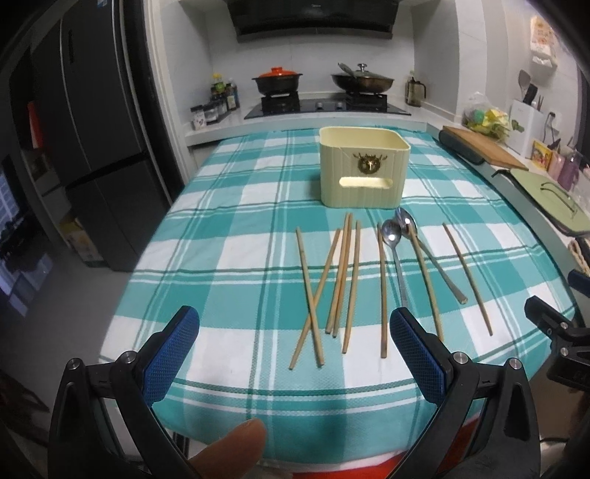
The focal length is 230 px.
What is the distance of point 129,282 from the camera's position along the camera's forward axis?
0.33 meters

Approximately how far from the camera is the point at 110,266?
4.416 feet

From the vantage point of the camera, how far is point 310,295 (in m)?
0.28

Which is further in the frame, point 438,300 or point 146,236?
point 146,236

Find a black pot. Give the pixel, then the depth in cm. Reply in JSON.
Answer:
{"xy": [277, 81], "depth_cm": 85.4}

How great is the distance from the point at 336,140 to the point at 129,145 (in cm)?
89.5

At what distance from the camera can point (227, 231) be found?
1.304 feet

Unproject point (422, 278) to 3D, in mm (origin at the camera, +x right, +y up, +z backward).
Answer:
(184, -49, -285)

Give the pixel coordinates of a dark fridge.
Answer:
[96,147]

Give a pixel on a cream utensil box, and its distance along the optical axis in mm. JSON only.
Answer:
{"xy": [363, 167], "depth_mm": 354}

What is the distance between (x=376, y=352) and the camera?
0.22 m

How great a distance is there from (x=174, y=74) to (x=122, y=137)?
355 millimetres

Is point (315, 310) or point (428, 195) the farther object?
point (428, 195)

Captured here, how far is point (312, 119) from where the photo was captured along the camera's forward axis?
30.59 inches

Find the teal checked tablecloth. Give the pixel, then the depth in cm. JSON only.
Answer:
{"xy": [228, 235], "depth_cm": 38.9}

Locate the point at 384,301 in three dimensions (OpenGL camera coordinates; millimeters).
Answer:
(114, -73, -263)

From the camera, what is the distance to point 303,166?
56.7cm

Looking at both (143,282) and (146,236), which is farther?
(146,236)

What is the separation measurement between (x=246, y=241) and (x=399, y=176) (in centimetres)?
28.9

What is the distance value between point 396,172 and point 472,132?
26.47 inches

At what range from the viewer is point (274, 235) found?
37.8 cm

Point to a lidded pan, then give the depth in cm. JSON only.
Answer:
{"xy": [363, 81], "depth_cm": 79.7}
